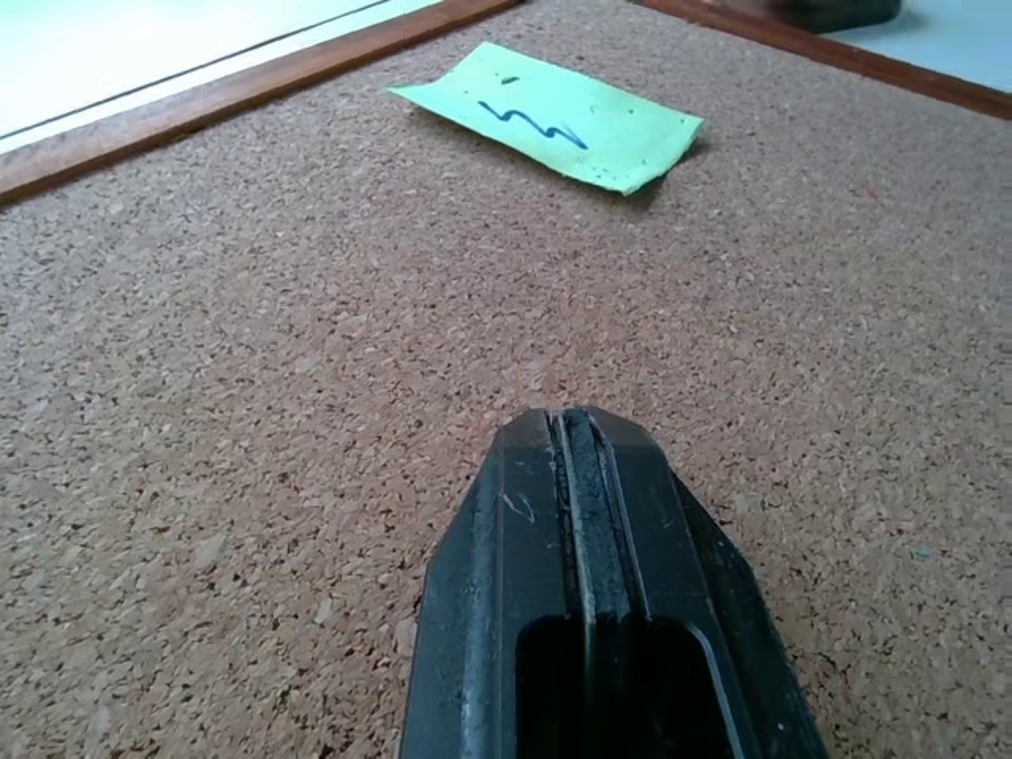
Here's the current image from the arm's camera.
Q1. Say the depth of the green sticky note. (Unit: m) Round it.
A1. 0.19 meters

